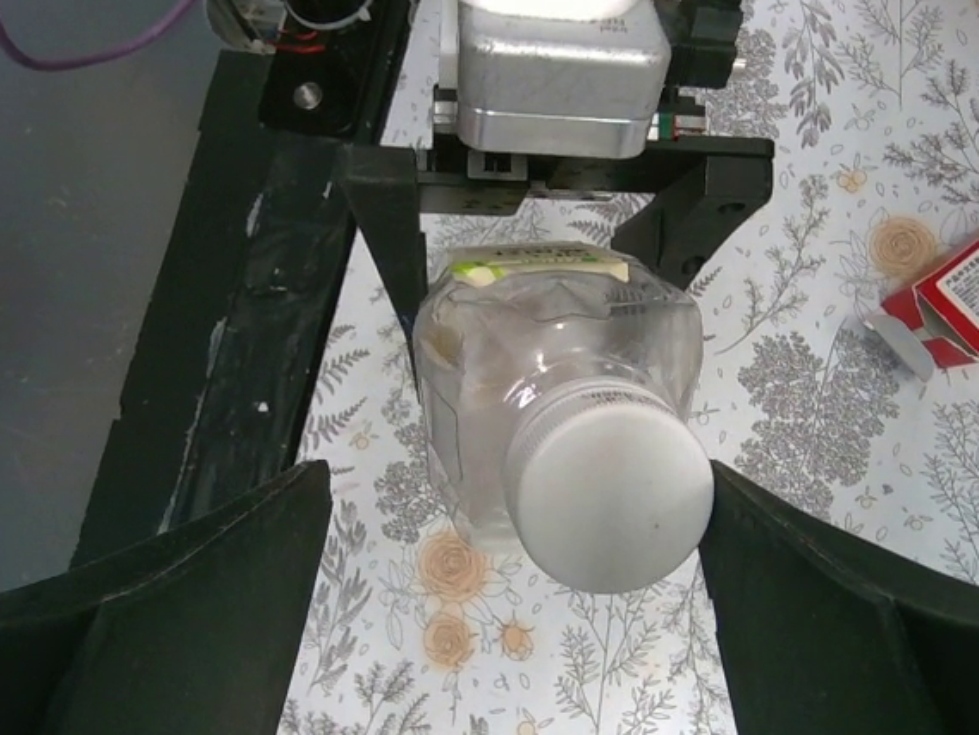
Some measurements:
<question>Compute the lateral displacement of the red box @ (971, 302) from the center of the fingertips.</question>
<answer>9.5 inches right</answer>
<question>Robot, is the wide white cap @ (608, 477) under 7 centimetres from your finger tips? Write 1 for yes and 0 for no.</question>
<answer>1</answer>
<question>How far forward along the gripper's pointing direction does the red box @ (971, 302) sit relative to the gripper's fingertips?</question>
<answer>7.2 inches</answer>
